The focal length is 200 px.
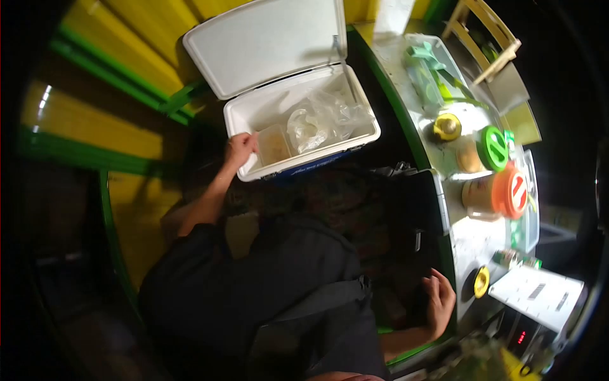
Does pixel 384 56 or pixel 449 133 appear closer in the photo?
pixel 449 133

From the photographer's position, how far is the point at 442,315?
0.29 m

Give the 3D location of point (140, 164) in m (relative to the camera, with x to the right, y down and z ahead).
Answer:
(-1.200, -0.134, 0.964)

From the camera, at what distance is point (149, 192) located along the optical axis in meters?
1.02

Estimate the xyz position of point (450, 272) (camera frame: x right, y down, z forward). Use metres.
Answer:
(0.487, 0.313, 0.512)

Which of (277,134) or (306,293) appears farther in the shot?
(277,134)

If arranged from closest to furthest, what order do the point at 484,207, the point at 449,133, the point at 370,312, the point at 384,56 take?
the point at 370,312, the point at 484,207, the point at 449,133, the point at 384,56

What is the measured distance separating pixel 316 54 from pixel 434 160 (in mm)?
529

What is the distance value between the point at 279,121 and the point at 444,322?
906 mm

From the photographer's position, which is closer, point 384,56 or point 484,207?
point 484,207

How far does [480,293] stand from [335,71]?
990mm

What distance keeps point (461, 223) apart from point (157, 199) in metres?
1.74

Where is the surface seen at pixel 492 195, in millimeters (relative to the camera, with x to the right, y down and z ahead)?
(474, 31, 350)

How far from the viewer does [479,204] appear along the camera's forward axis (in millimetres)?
415

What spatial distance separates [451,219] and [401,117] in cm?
37.3

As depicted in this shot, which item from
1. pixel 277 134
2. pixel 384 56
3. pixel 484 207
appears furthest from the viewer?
pixel 277 134

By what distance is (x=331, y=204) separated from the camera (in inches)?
55.67

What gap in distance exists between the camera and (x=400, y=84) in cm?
53.6

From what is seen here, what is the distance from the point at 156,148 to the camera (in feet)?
3.82

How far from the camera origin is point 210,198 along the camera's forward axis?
0.43m

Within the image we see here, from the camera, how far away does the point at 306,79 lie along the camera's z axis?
63.9 cm

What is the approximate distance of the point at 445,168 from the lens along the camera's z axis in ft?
1.70

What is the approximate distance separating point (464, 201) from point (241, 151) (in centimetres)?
69.4
